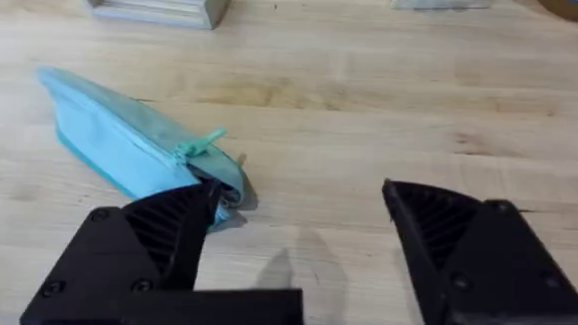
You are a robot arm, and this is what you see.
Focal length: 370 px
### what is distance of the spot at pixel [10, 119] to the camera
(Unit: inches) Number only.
17

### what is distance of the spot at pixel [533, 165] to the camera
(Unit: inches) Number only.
14

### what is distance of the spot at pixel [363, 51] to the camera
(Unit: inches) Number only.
18

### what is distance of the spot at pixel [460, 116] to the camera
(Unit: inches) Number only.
16

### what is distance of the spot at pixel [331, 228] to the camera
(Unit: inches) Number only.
14

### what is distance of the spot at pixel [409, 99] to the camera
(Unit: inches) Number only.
16

